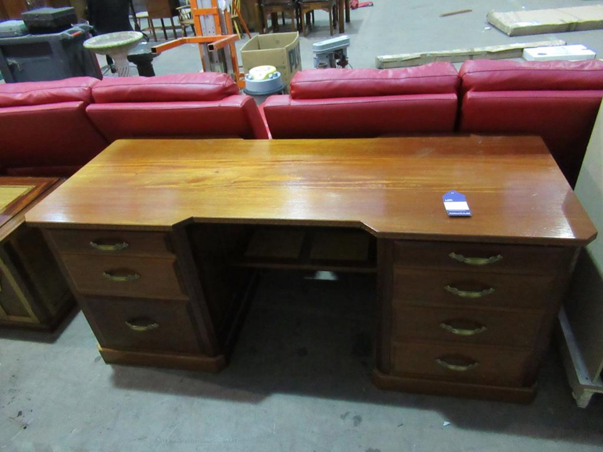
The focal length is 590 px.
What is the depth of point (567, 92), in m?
1.949
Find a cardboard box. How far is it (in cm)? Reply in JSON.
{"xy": [559, 53], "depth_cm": 423.9}
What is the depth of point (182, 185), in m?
1.954
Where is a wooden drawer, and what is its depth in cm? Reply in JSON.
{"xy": [480, 256], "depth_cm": 169.4}
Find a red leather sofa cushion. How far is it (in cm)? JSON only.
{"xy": [360, 115], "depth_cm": 210.7}
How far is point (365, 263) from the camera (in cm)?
212.9
